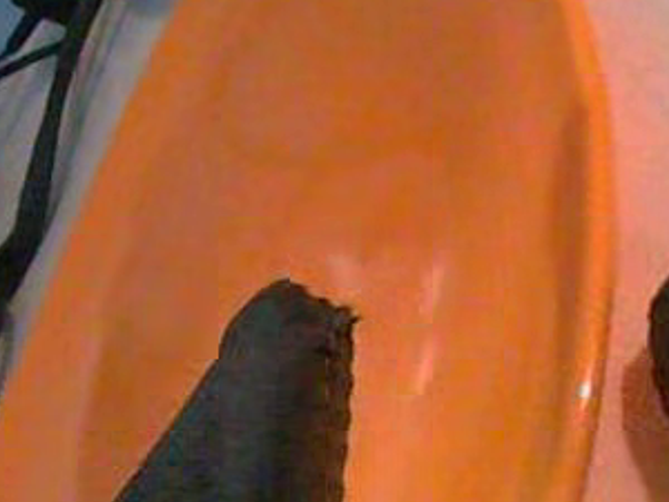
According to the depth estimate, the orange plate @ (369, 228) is 17.4 cm from the camera.
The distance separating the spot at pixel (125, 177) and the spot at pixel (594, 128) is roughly 15.9 cm.
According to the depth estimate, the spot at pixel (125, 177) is 24.6 cm from the camera.
